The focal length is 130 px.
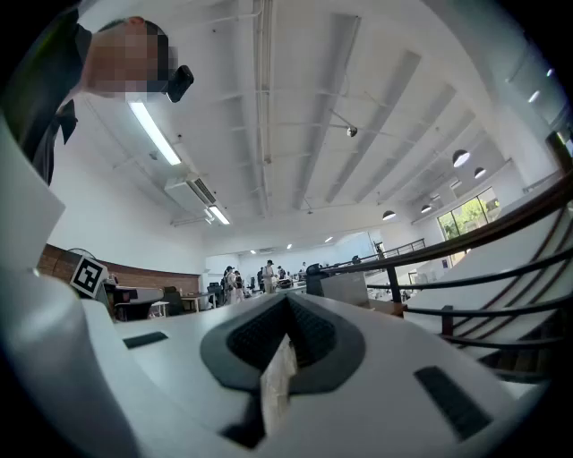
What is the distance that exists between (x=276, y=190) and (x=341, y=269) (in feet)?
10.64

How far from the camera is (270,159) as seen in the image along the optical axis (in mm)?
2755

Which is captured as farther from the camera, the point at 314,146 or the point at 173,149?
the point at 314,146

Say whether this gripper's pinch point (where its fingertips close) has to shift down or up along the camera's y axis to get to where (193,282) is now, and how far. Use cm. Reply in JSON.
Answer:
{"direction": "down", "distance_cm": 188.4}

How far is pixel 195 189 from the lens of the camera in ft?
7.52

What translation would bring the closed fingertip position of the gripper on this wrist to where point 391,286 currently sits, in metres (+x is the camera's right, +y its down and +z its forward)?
(0.827, 0.413, 0.727)

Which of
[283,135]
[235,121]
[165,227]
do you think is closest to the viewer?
[235,121]

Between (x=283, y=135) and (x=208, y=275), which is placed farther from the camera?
(x=208, y=275)

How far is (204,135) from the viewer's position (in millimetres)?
1927

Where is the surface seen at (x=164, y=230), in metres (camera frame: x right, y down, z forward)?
(-3.282, 0.100, 2.918)

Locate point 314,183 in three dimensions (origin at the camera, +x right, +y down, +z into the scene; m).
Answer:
(0.975, -1.443, 4.357)

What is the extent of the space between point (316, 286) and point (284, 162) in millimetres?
2841

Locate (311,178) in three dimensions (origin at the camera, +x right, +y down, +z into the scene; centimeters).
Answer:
(73.5, -139.7, 373.5)

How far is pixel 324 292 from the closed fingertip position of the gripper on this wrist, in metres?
1.16

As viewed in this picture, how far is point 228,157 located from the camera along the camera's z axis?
2552mm

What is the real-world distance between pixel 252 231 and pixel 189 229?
2.33 m

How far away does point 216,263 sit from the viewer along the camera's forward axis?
5.45 metres

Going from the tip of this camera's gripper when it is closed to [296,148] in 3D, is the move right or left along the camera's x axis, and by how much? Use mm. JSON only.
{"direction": "right", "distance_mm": 263}

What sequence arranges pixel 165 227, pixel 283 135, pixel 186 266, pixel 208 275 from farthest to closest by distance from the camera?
pixel 208 275, pixel 186 266, pixel 165 227, pixel 283 135

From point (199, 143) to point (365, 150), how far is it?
390.9 cm

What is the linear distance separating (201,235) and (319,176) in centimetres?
490.6

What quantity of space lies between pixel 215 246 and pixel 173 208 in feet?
7.11

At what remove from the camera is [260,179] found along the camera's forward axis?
3.26m

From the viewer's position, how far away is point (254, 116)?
1.76 meters

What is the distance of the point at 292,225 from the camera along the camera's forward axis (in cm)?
530.4

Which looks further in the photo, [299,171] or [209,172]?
[299,171]

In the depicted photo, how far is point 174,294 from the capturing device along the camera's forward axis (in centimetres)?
259.2
